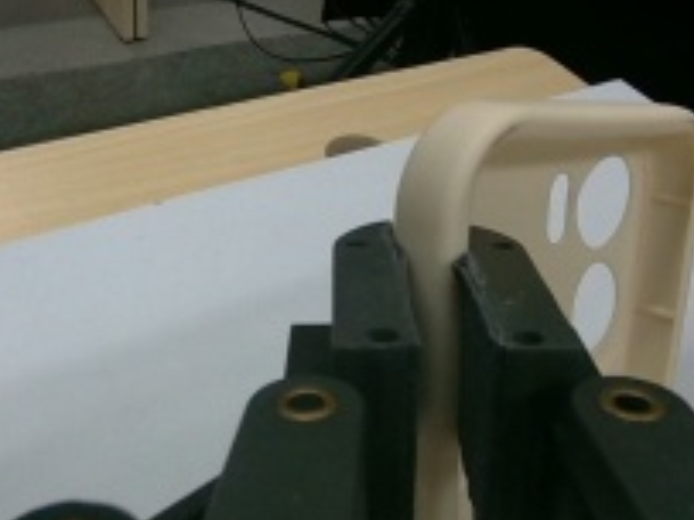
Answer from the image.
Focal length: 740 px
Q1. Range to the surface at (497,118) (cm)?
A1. roughly 11.6 centimetres

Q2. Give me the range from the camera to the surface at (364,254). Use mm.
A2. roughly 103 millimetres

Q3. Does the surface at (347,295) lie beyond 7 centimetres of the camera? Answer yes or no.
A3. yes

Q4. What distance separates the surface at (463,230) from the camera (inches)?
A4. roughly 4.1 inches

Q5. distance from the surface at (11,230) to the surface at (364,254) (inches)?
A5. roughly 13.8 inches

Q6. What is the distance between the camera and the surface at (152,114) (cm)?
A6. roughly 157.2 centimetres

